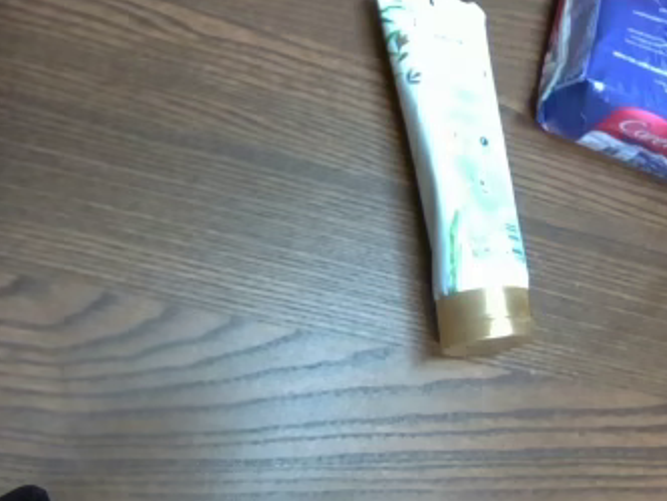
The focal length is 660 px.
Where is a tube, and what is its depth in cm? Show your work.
Position in the image: (432, 23)
Edge pixels: (416, 168), (504, 151)
Size in the image = √((504 − 416)² + (168 − 151)²) = 90 px
Physical size ≈ 4.9 cm
Depth = focal length × physical size ÷ size in the image = 660 × 4.9 ÷ 90 = 35.9 cm
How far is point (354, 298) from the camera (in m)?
0.343
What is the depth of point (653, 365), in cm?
38.1
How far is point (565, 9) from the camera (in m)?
0.390
